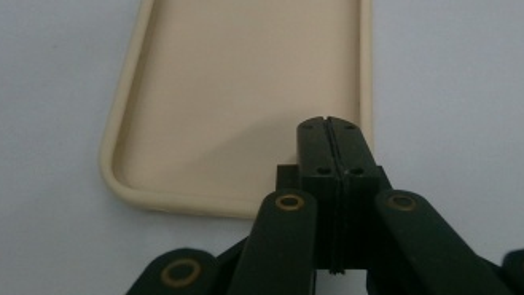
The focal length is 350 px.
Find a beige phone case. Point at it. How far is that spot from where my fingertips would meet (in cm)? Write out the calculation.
Where the fingertips would meet: pixel (319, 150), depth ≈ 11.4 cm
Beige phone case: pixel (249, 62), depth ≈ 11.7 cm
Forward = object depth − fingertip depth = 11.7 − 11.4 = 0.3 cm
Right of the fingertips ≈ -2.4 cm
Down from the fingertips ≈ -2.9 cm
Distance = √(forward² + right² + down²) = √(0.3² + (-2.4)² + (-2.9)²) = 3.8 cm
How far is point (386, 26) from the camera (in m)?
0.14
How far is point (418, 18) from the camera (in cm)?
14.1
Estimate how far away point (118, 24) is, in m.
0.12
